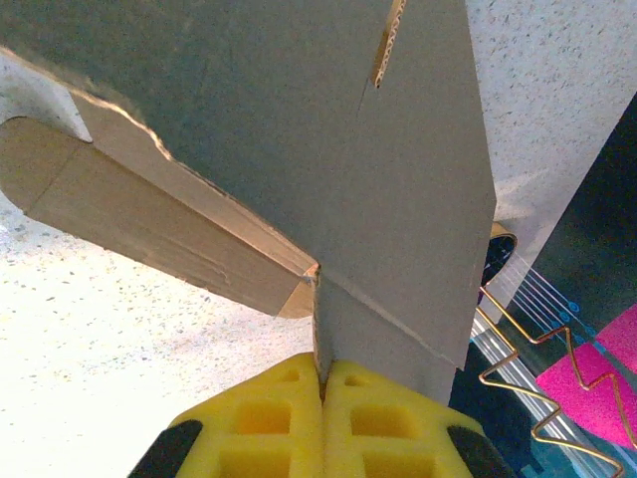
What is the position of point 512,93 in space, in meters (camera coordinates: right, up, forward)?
(0.143, 0.107, 0.284)

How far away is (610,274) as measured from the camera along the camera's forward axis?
509 mm

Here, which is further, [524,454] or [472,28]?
[524,454]

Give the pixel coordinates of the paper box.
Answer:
(299,119)

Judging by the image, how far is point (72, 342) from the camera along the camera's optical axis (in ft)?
0.81

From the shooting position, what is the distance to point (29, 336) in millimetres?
227

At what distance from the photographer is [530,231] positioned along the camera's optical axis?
517 millimetres

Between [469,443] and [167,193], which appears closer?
[469,443]

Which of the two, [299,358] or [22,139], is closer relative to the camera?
[299,358]

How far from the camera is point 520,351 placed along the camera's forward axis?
2.601ft

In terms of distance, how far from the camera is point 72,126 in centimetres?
15.8

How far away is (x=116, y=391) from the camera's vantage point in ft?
1.03

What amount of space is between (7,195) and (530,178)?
43.0cm

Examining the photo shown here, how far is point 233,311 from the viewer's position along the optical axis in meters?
0.31

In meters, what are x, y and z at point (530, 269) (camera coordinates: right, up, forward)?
(0.357, -0.052, 0.646)

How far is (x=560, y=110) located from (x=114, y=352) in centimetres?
41.0

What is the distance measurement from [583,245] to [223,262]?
0.51m

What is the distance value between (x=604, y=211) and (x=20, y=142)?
572mm
